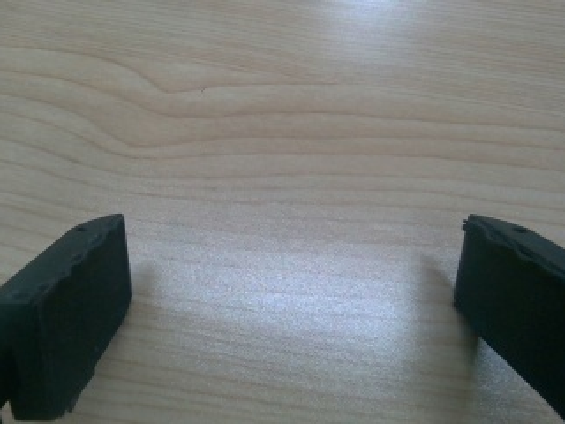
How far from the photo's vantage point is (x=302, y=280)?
10.4 centimetres

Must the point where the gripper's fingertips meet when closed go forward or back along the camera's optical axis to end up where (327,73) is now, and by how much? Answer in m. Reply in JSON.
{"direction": "forward", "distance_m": 0.028}

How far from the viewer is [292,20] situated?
0.15m

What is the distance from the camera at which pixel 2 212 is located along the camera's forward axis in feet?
0.35

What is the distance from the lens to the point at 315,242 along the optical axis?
10.9cm

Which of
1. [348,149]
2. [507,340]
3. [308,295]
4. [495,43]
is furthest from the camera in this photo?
[495,43]

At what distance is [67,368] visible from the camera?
6.4cm

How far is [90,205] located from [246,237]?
0.156 ft

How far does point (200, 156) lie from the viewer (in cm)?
12.1

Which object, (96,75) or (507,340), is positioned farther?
(96,75)

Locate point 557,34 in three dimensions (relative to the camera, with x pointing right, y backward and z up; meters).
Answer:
(0.108, -0.157, 0.070)

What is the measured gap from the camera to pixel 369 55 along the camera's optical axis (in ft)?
0.48

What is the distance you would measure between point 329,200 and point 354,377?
4.9 centimetres

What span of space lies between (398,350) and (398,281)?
0.059ft

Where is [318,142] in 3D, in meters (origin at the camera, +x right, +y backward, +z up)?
(0.012, -0.126, 0.023)

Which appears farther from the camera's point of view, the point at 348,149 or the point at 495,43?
the point at 495,43

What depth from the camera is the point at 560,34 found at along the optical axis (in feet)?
0.52

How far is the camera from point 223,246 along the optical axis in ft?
0.35

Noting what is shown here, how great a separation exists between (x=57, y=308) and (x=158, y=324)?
0.04 metres

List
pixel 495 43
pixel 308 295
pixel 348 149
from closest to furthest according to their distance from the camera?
pixel 308 295 < pixel 348 149 < pixel 495 43

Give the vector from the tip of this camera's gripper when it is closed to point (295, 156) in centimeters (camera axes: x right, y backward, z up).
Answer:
(0.2, -1.0, 2.6)

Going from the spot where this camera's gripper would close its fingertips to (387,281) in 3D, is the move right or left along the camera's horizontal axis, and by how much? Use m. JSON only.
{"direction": "right", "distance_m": 0.027}

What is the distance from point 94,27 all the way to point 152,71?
3.6 cm

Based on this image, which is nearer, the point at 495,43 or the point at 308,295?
the point at 308,295

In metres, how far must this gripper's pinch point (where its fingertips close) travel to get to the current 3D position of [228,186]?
0.03

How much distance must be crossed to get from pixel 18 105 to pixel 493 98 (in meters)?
0.17

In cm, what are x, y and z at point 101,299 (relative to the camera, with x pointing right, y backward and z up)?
(-3.6, -7.4, -1.8)
